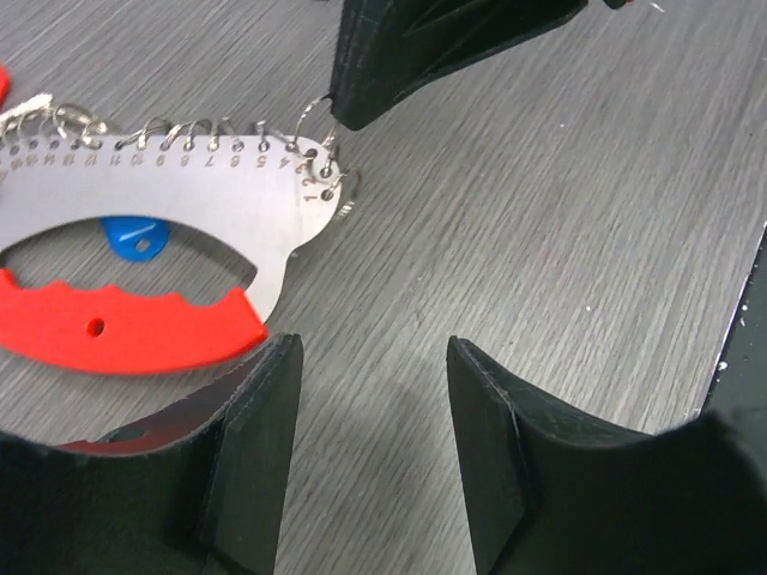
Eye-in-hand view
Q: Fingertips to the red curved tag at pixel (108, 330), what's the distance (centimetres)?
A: 8.7 centimetres
